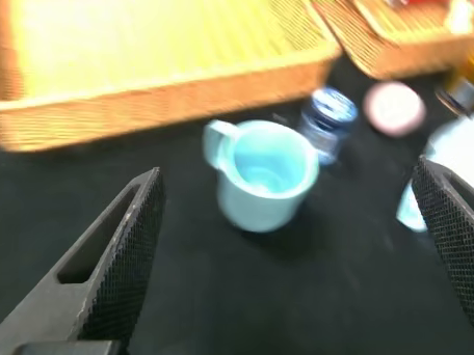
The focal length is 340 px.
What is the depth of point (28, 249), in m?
0.306
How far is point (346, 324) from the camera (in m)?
0.317
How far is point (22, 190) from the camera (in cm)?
33.5
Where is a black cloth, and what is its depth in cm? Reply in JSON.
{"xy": [320, 294], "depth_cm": 32.8}
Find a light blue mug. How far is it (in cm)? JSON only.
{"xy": [262, 155], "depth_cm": 34.1}
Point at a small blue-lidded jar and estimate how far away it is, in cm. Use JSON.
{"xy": [328, 114], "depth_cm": 34.4}
